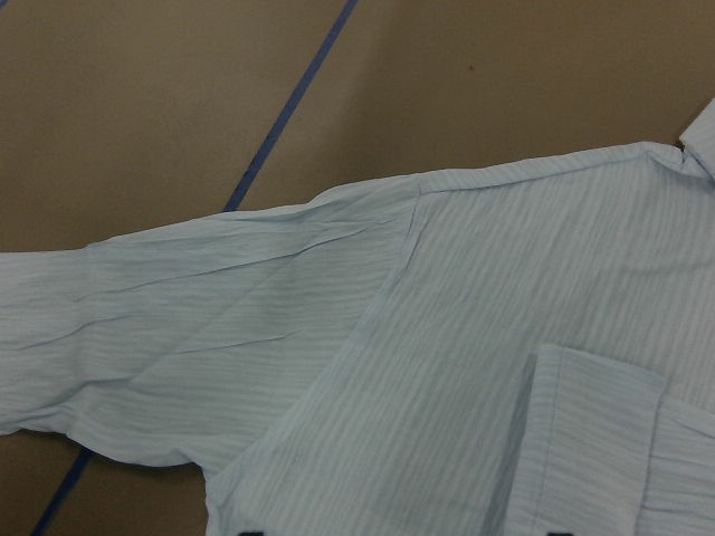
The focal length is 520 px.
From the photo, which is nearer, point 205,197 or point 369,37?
point 205,197

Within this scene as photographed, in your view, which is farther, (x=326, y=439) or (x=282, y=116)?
(x=282, y=116)

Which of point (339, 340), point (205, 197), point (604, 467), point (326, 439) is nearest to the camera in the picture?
point (604, 467)

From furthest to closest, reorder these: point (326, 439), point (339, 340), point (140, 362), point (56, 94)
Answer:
point (56, 94) > point (140, 362) > point (339, 340) > point (326, 439)

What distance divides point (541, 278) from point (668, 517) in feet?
0.425

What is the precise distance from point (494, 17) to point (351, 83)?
0.117 meters

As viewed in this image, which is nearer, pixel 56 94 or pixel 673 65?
pixel 673 65

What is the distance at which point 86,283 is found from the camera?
0.368m

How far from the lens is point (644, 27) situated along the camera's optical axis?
0.351 m

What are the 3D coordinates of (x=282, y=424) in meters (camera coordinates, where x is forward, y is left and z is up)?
(0.295, 0.044, -0.090)

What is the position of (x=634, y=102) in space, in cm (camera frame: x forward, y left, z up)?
(33.0, -17.6, 10.5)

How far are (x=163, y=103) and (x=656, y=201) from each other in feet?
1.225

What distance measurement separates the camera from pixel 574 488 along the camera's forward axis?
0.815 ft

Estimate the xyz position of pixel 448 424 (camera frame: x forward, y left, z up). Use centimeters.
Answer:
(27.4, -4.8, -8.4)

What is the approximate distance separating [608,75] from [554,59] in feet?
0.123

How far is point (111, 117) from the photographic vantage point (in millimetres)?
437

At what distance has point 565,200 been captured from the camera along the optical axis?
0.312 metres

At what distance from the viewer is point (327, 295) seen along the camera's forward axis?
32.2 centimetres

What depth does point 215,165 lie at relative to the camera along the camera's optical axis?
389 millimetres

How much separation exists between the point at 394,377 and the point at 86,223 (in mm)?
267

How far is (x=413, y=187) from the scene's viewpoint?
0.336 m

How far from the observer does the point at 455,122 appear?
1.167 ft

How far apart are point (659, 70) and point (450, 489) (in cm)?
29.2
